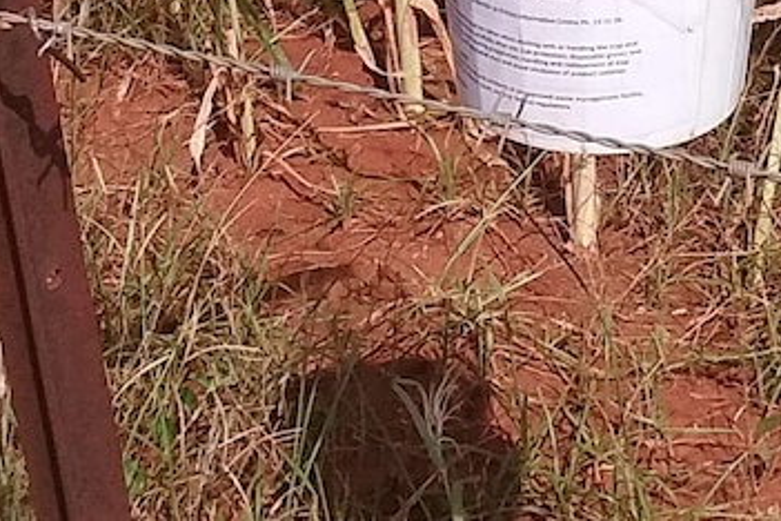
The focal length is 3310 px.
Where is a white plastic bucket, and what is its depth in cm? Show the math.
Pixel: (601, 30)
Endpoints: (448, 25), (750, 32)
Span in the image = √((750 - 448)² + (32 - 25)²) = 302 px
Real span ≈ 13.7 cm
Distance from the camera = focal length · real span / span in the image = 3310 · 13.7 / 302 = 150.2 cm
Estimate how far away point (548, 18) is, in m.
1.481
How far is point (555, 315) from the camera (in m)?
2.049
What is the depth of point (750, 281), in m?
2.031
